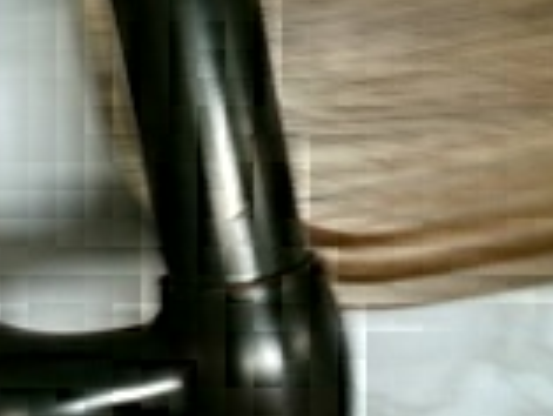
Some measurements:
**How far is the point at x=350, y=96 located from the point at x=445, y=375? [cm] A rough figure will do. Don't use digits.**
seven centimetres

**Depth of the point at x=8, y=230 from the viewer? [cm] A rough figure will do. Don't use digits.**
twenty-three centimetres

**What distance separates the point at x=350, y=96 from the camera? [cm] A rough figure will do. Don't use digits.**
twenty-two centimetres

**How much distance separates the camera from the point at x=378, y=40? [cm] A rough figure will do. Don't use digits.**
twenty-two centimetres

